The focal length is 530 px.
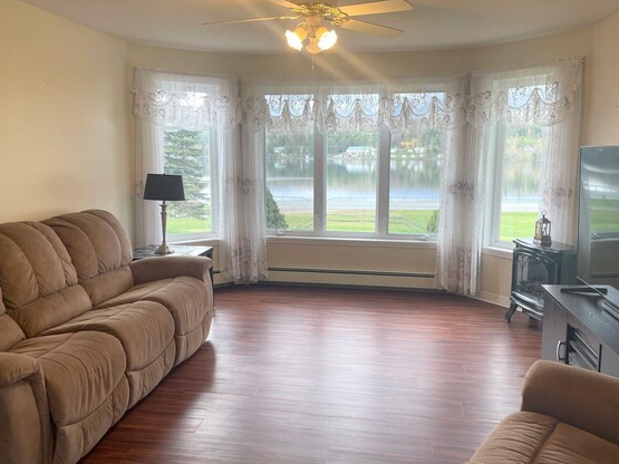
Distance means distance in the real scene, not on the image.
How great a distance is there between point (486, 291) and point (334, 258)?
5.35ft

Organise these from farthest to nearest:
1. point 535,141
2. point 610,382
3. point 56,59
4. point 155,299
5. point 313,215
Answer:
1. point 313,215
2. point 535,141
3. point 56,59
4. point 155,299
5. point 610,382

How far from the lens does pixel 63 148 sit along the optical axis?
415cm

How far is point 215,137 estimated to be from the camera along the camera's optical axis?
5652 millimetres

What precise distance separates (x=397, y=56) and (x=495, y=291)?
2.56 metres

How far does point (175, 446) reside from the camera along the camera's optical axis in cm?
266

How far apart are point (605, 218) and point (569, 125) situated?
203 centimetres

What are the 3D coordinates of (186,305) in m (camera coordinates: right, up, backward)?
(-0.84, -0.50, -3.60)

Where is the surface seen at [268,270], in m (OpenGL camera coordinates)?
(-0.46, -0.43, -5.91)

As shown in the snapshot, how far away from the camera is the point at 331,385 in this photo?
11.0 ft

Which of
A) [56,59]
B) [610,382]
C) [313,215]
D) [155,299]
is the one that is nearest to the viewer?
[610,382]

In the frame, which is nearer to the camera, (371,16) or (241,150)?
(371,16)

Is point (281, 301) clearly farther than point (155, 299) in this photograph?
Yes

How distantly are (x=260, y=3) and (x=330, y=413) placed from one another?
2713 mm

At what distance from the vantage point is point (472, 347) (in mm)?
4058

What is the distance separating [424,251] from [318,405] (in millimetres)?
2913

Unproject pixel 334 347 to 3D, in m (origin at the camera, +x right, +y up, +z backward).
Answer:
(0.19, -0.88, -4.02)

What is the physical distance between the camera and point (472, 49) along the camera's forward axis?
5205 millimetres

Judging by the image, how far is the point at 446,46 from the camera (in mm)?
5119

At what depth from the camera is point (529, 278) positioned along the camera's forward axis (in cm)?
455

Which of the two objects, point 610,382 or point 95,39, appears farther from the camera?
point 95,39

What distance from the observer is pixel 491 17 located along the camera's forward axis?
4031mm

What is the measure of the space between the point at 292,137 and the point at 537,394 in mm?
4247
